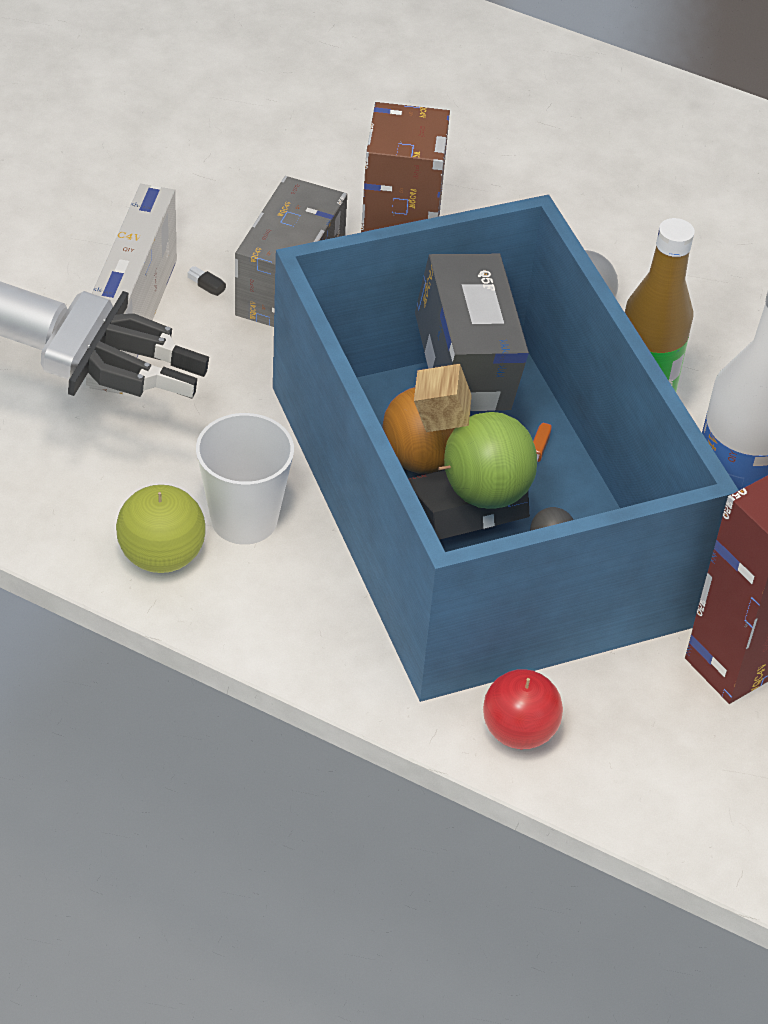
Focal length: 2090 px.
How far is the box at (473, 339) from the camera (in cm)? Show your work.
Actual span ≈ 14.3 cm
Edges: (452, 254), (491, 410)
Span in pixels = sqrt((491 - 452)^2 + (410 - 254)^2) = 161 px
Depth = focal length * actual span / span in pixels = 2090 * 14.3 / 161 = 185.6 cm
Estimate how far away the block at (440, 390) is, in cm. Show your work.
Actual span ≈ 5.2 cm
Edges: (437, 367), (447, 428)
Span in pixels = sqrt((447 - 437)^2 + (428 - 367)^2) = 62 px
Depth = focal length * actual span / span in pixels = 2090 * 5.2 / 62 = 175.3 cm
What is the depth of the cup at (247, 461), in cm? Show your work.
Actual span ≈ 11.2 cm
Edges: (237, 413), (264, 539)
Span in pixels = sqrt((264 - 237)^2 + (539 - 413)^2) = 129 px
Depth = focal length * actual span / span in pixels = 2090 * 11.2 / 129 = 181.5 cm
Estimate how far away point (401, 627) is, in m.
1.71
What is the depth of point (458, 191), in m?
2.14
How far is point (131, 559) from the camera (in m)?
1.76
